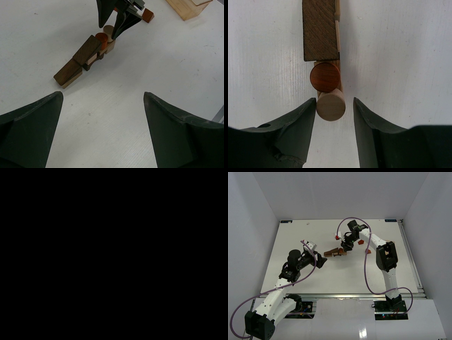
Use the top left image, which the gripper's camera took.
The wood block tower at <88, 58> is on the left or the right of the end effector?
left
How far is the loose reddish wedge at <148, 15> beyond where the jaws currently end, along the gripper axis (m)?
about 0.356 m
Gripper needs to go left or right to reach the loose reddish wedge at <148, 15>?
right
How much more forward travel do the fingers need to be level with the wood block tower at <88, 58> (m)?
about 0.150 m
